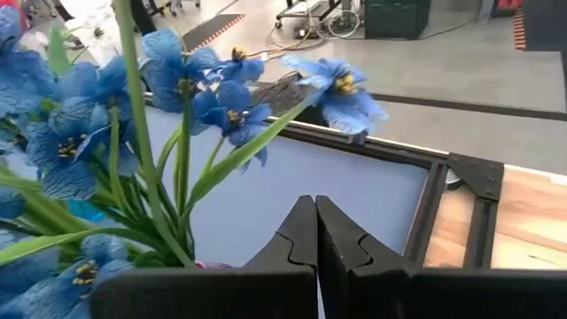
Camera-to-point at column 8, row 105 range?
9.3cm
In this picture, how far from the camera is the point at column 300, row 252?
6.4cm
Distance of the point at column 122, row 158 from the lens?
11.9cm
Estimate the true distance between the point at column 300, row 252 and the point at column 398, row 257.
2.1cm
